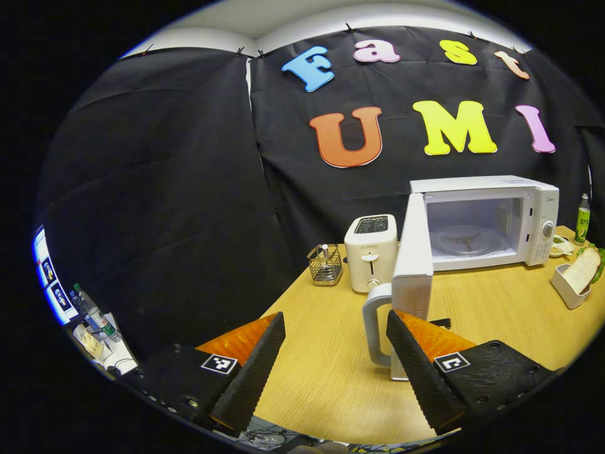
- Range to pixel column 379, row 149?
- 71.4cm
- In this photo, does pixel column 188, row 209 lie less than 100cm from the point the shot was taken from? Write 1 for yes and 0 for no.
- 1
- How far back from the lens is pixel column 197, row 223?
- 69.4cm
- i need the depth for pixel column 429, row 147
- 63.3cm
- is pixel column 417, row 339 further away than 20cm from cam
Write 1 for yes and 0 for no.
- 0
